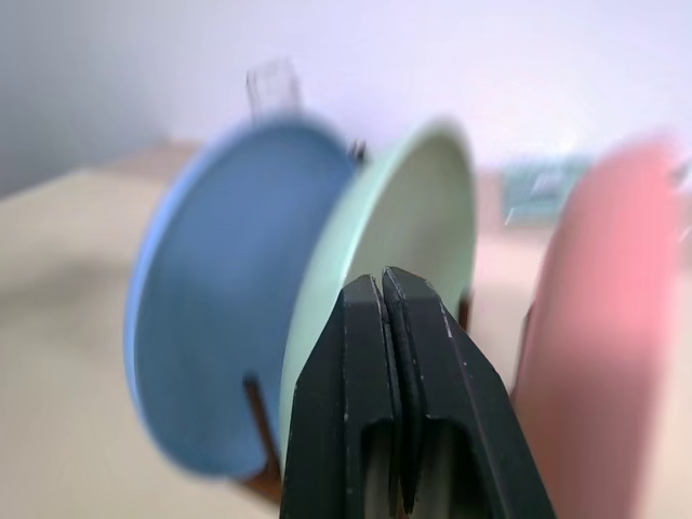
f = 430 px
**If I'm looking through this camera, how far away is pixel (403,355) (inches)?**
roughly 2.7 inches

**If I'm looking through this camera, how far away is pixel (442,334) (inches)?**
roughly 2.7 inches

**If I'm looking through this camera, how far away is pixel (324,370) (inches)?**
roughly 2.6 inches

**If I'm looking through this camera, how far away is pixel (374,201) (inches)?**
roughly 4.7 inches

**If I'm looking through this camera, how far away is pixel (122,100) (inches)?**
roughly 36.4 inches

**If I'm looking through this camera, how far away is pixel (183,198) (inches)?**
roughly 6.9 inches

